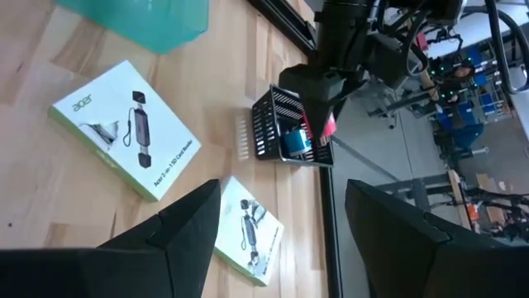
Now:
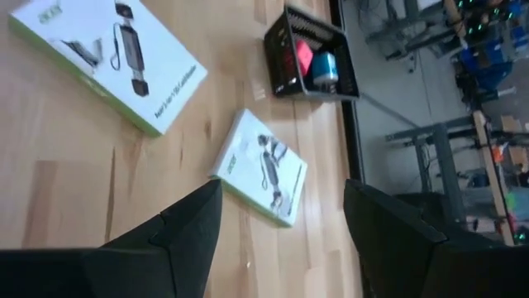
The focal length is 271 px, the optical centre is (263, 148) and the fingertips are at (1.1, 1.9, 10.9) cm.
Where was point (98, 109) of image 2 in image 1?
[107, 179]
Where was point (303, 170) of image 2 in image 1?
[280, 231]
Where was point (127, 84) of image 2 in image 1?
[134, 157]
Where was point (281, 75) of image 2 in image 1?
[263, 142]
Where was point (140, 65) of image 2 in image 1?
[146, 142]
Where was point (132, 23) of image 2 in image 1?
[144, 107]
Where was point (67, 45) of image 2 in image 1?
[91, 127]
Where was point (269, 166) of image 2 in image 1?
[249, 228]
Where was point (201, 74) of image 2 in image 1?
[195, 148]
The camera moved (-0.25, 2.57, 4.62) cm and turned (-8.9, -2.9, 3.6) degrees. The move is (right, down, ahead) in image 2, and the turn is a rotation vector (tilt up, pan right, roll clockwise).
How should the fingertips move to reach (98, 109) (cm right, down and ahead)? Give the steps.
Match in image 1: (107, 179)
Lens distortion: small
With the camera's turn undone = (107, 179) rotated by (8.9, 2.9, -3.6) degrees = (127, 145)
Parallax in y = 145 - 109 = 36 px
Pixels from centre = 145 - 148 = -3 px
Depth = (focal length × move down - pixels from centre × move ahead) / parallax = (271 × 2.57 - (-3) × 4.62) / 36 = (696.47 - (-13.86)) / 36 = 710.33 / 36 = 19.7 cm
Right of the camera = (x - centre x) × depth / focal length = (98 - 263) × 19.7 / 271 = -12.0 cm
Down from the camera = (y - centre y) × depth / focal length = (109 - 148) × 19.7 / 271 = -2.8 cm
Offset = (right, down, depth) - fingertips = (-12.0, -2.8, 19.7) - (1.1, 1.9, 10.9) = (-13.1, -4.7, 8.8) cm
Is that point where the fingertips would close? no
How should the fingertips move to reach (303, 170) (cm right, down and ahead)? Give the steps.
Match in image 1: (280, 231)
Lens distortion: small
With the camera's turn undone = (280, 231) rotated by (8.9, 2.9, -3.6) degrees = (297, 185)
Parallax in y = 185 - 170 = 15 px
Pixels from centre = 185 - 148 = 37 px
Depth = (focal length × move down - pixels from centre × move ahead) / parallax = (271 × 2.57 - 37 × 4.62) / 15 = (696.47 - 170.94) / 15 = 525.53 / 15 = 35.0 cm
Right of the camera = (x - centre x) × depth / focal length = (303 - 263) × 35.0 / 271 = 5.2 cm
Down from the camera = (y - centre y) × depth / focal length = (170 - 148) × 35.0 / 271 = 2.8 cm
Offset = (right, down, depth) - fingertips = (5.2, 2.8, 35.0) - (1.1, 1.9, 10.9) = (4.1, 0.9, 24.1) cm
Is that point where the fingertips would close? no
